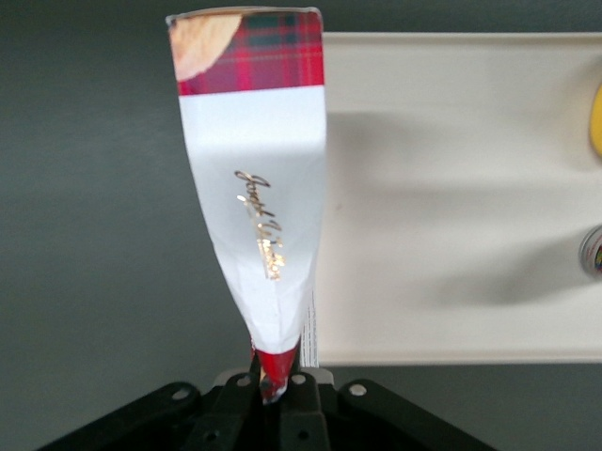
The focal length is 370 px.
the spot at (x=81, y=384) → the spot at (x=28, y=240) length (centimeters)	13.9
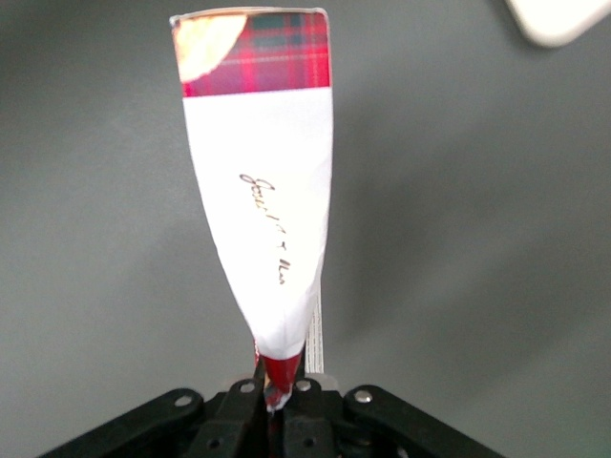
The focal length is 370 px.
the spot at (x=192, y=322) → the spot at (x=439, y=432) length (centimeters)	32.6
